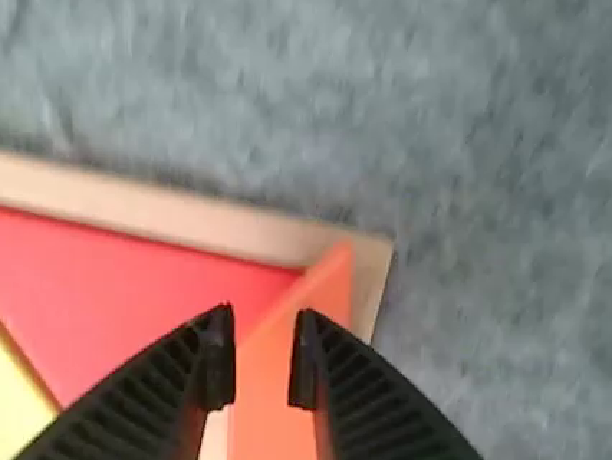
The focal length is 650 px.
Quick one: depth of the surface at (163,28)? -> 5.6 inches
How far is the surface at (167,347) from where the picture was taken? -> 4.3 inches
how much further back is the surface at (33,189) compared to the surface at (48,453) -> 2.2 inches
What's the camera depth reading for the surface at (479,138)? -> 5.9 inches
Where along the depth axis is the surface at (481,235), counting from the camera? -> 6.1 inches
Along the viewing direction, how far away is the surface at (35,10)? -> 5.6 inches
